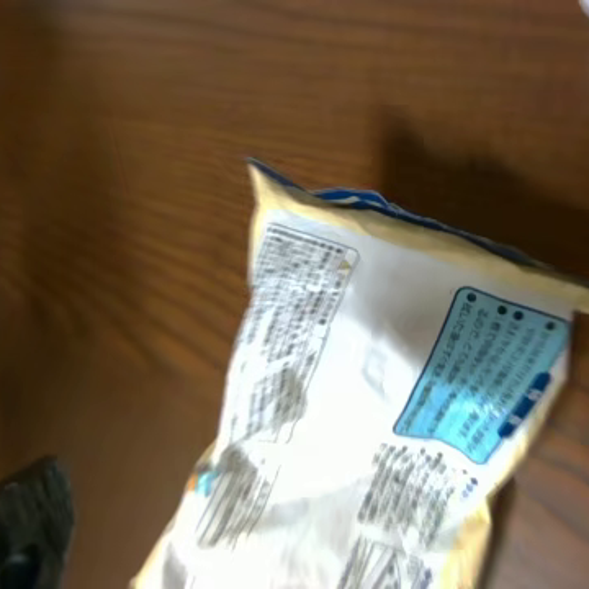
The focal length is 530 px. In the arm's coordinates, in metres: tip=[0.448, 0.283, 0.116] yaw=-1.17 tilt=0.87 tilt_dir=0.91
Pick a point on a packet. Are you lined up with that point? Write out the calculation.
Packet: at (396, 368)
Spot straight below the gripper: (452, 474)
Gap right in the image ≈ -0.005 m
Gap up in the image ≈ 0.029 m
Image right, in the arm's axes = (cos(yaw), sin(yaw)) = (cos(-1.17), sin(-1.17)) = (0.390, -0.921)
Image up, in the arm's axes = (-sin(yaw), cos(yaw)) = (0.921, 0.390)
Move = gap right × image right + gap up × image up = -0.005 × (0.390, -0.921) + 0.029 × (0.921, 0.390) = (0.025, 0.016) m
Goal = tip + move = (0.448, 0.283) + (0.025, 0.016) = (0.473, 0.299) m
Length of the move = √(0.025² + 0.016²) = 0.030 m
Lined up (within 0.02 m)? 0.030 ≥ 0.02, so no
